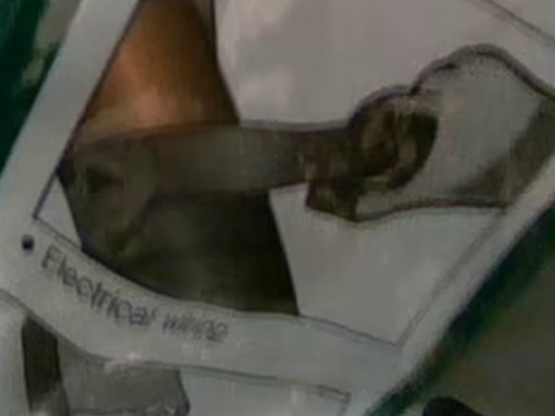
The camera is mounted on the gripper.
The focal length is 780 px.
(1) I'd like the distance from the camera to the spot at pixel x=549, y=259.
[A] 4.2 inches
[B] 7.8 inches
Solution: A
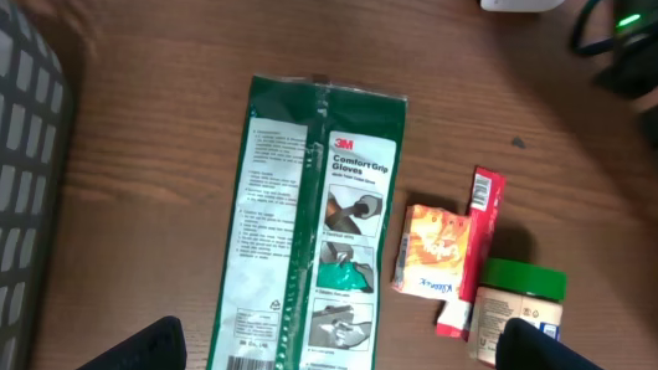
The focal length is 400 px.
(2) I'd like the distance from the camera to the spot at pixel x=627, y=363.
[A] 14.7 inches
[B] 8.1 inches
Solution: A
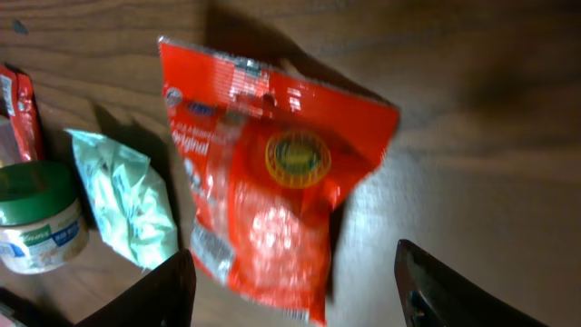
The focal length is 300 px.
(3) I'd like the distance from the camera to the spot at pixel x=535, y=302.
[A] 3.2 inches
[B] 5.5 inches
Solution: B
